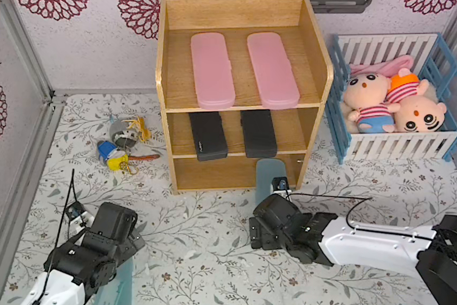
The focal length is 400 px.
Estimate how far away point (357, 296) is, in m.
0.850
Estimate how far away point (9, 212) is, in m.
1.028
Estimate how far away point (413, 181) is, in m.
1.034
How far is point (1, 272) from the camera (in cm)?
90.6
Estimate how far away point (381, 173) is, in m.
1.051
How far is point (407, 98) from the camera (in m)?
1.041
